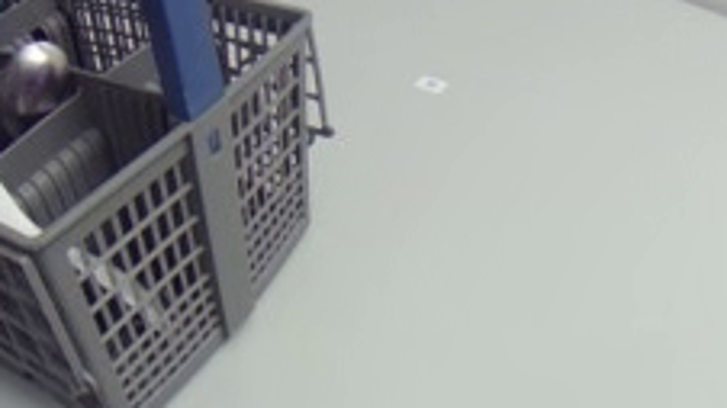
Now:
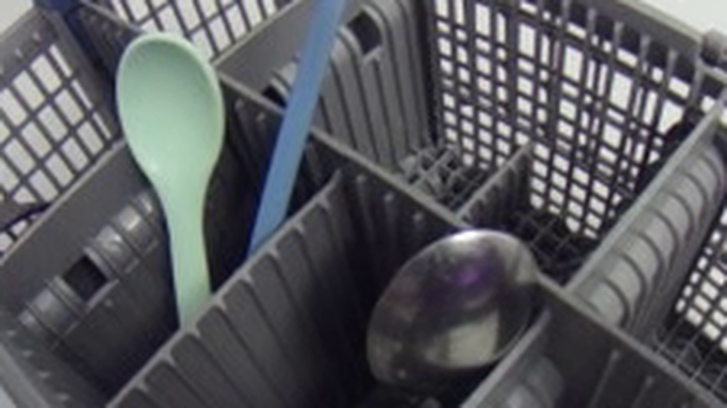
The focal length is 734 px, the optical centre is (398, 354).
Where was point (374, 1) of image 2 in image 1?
[45, 22]
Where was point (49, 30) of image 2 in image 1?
out of view
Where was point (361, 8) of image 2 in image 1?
[37, 25]
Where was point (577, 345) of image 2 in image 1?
[91, 101]
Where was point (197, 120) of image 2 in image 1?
out of view
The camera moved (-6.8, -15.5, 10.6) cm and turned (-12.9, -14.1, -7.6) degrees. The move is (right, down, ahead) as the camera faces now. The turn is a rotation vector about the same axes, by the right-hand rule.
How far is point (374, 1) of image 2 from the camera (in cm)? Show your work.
Match in image 1: (45, 22)
Lens distortion: too large to triangulate
Depth ≈ 18.8 cm
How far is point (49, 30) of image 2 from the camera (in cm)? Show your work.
Match in image 1: out of view, so can't triangulate
Depth ≈ 17.7 cm
